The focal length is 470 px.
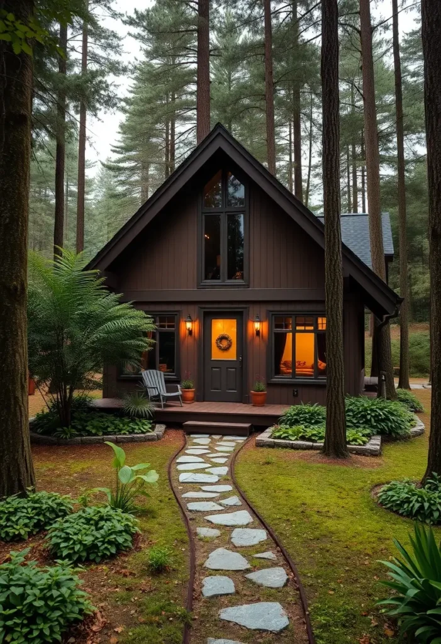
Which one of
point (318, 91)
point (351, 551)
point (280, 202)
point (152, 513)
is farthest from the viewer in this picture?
point (318, 91)

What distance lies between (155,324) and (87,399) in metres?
2.27

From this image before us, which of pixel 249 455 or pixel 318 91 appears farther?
pixel 318 91

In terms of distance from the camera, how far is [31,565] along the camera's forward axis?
2.98 meters

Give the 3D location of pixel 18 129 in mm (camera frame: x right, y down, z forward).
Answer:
(-1825, -1742, 4289)

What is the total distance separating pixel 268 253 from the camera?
33.3 ft

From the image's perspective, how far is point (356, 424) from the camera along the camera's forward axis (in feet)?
26.1

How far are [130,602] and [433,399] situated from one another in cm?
325

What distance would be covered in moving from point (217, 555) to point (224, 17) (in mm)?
18215

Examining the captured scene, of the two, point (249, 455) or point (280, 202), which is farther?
point (280, 202)

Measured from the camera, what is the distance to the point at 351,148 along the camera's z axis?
25.6 metres

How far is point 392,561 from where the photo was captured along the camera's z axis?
11.8 feet

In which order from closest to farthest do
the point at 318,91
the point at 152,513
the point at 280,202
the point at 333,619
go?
the point at 333,619 → the point at 152,513 → the point at 280,202 → the point at 318,91

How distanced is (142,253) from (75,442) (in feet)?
15.4

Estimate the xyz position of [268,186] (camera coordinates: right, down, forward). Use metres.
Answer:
(0.96, -2.69, 9.42)

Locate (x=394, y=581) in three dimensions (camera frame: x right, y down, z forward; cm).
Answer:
(110, 165, 301)

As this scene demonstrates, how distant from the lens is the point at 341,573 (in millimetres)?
3422

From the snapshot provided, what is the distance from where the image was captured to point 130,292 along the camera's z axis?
1084 cm

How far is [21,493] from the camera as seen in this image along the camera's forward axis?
427 centimetres

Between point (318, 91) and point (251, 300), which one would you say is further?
point (318, 91)

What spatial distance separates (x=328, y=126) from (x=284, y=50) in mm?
9535

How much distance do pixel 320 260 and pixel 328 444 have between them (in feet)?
14.4

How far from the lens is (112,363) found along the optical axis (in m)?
8.43
